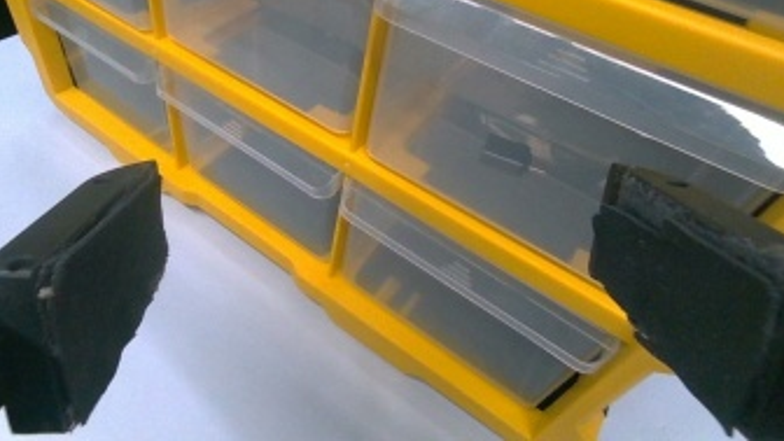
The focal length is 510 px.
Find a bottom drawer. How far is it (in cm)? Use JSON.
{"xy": [509, 327], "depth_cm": 20.7}
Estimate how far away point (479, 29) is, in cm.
14.1
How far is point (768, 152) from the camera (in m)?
0.114
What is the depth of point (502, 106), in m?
0.158
